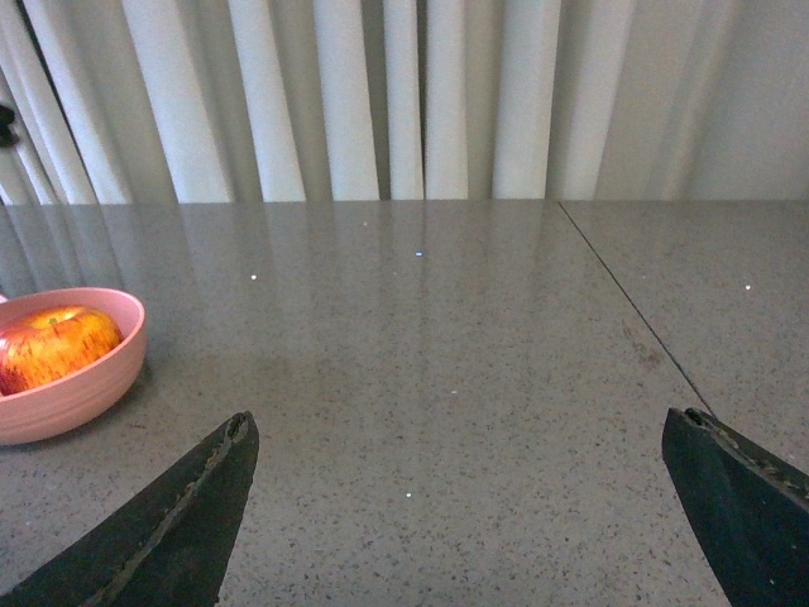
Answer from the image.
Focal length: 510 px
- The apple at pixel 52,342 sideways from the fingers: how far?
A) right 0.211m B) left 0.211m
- B
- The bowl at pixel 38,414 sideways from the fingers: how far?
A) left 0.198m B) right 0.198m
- A
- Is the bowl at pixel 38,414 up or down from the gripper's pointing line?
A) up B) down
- B
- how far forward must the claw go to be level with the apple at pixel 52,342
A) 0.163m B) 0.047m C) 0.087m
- A
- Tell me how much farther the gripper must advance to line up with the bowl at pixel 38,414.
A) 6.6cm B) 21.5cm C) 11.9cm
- C
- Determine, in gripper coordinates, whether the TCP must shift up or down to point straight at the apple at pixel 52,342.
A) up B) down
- B
